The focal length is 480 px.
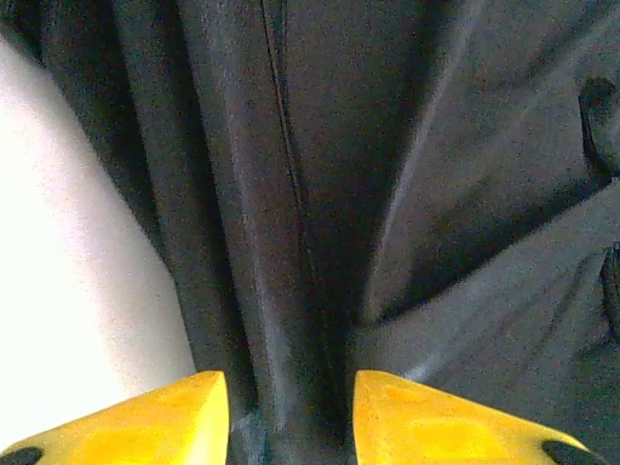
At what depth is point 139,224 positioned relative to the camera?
127 mm

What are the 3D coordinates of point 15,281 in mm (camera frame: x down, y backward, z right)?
(12, -116, -75)

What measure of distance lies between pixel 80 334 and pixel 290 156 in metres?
0.076

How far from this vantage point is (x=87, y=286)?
130mm

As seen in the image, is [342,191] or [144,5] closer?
[144,5]

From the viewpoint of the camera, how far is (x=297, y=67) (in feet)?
0.387

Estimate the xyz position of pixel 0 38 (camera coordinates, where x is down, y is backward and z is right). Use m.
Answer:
(-0.047, -0.109, -0.075)

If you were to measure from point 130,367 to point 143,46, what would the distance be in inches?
3.64

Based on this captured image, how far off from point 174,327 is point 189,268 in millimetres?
43

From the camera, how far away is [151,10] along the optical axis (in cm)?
9.8

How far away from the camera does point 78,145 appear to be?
0.124 meters

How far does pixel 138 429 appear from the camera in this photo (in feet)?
0.232

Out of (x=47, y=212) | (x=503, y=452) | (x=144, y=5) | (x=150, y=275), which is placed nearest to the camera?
(x=503, y=452)

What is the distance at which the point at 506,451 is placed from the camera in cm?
6.5

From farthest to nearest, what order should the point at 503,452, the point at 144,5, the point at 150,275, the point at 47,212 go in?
1. the point at 150,275
2. the point at 47,212
3. the point at 144,5
4. the point at 503,452

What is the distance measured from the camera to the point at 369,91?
12.7 centimetres

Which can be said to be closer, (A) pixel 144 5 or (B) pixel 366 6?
(A) pixel 144 5

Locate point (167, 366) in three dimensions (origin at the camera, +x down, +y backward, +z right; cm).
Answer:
(4.3, -15.0, -4.5)

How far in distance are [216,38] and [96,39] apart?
33 mm

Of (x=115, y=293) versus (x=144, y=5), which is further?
(x=115, y=293)

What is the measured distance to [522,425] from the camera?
2.80 inches
